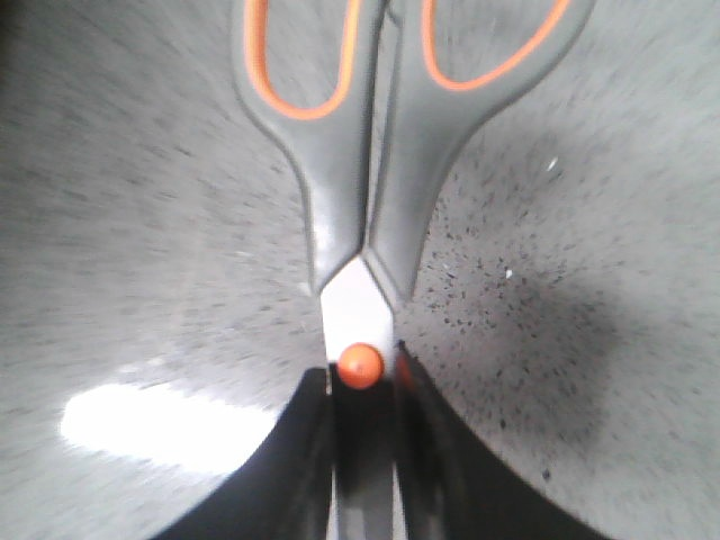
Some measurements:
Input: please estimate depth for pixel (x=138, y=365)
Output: 23.2 centimeters
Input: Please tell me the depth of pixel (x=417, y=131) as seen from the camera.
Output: 9.2 centimeters
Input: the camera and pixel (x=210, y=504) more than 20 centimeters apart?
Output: No
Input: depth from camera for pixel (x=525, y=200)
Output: 24.1 centimeters
